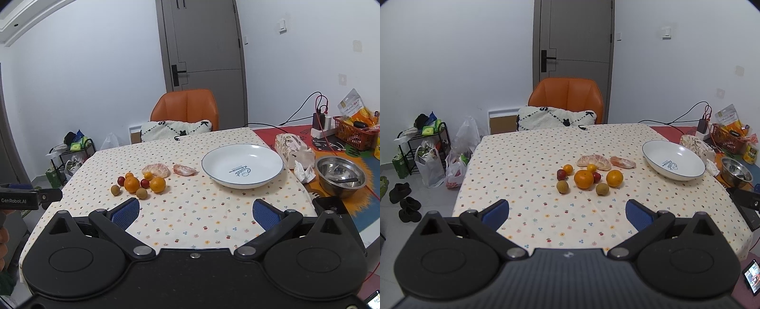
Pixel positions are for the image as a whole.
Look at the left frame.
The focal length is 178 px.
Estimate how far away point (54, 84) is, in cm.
153.1
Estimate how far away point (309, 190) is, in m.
0.348
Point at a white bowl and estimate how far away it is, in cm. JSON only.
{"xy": [242, 163], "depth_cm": 47.9}
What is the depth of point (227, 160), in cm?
49.7
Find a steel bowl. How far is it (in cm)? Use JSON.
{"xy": [341, 176], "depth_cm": 33.3}
